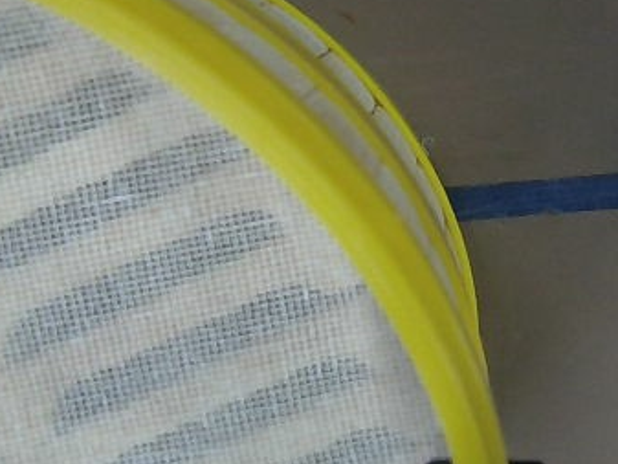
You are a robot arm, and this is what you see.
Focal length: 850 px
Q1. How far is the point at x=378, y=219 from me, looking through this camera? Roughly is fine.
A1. Approximately 113 millimetres.

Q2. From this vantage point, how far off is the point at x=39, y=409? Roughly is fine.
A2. Looks like 166 millimetres.

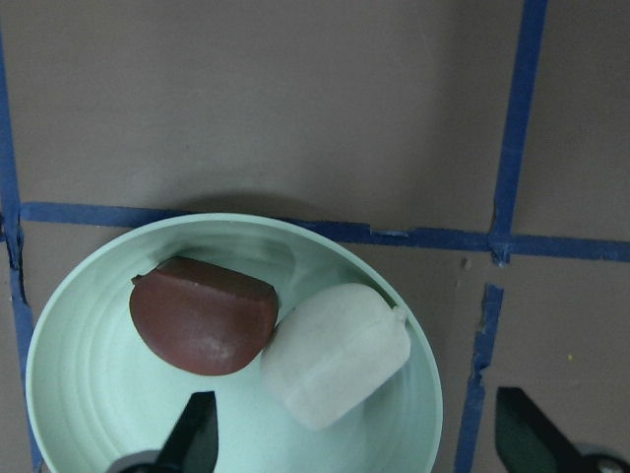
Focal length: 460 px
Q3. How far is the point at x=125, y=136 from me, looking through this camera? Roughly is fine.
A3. Approximately 210 millimetres.

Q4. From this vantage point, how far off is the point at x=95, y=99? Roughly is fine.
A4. Looks like 206 millimetres.

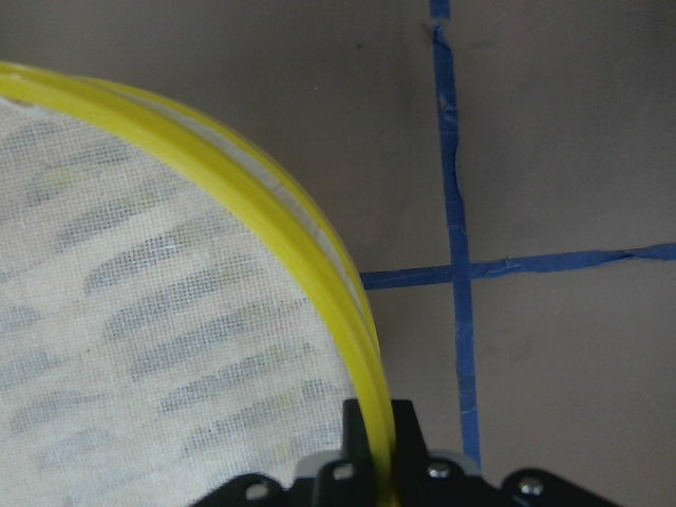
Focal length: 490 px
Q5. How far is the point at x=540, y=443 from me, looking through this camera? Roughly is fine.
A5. Approximately 291 millimetres.

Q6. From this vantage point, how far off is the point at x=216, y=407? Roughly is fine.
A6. Looks like 162 millimetres.

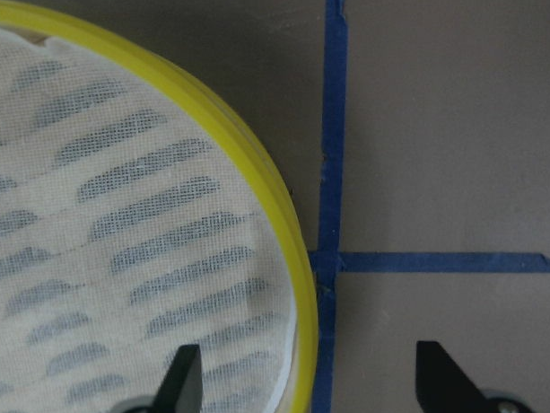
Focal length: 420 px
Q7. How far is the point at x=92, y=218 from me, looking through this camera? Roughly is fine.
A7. Approximately 166 millimetres.

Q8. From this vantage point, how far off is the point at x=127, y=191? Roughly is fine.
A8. Looks like 162 millimetres.

